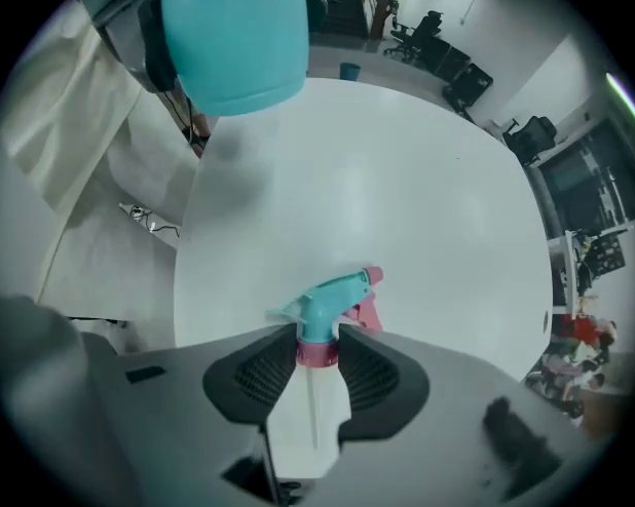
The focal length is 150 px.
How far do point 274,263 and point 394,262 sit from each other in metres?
0.126

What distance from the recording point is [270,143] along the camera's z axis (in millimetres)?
165

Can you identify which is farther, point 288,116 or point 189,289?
point 288,116

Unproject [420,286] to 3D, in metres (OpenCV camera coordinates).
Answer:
(0.119, 0.039, 0.158)

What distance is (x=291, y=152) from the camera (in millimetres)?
166

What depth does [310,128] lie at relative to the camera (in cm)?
17.2

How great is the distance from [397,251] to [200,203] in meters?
0.230

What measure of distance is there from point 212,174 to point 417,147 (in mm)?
294

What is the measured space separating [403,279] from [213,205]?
0.227m

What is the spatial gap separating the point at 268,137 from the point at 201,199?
114 millimetres

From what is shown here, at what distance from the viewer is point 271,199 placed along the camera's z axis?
0.516 feet

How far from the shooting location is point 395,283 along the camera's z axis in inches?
6.20

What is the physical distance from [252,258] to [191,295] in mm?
82

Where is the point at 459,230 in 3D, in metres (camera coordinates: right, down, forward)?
(0.199, -0.032, 0.172)

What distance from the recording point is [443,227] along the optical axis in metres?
0.171

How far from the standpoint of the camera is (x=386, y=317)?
0.501 feet

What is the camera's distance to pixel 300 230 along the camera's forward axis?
6.13 inches

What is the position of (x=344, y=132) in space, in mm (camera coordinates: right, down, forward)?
(37, -162, 176)

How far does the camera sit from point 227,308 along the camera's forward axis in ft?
0.459
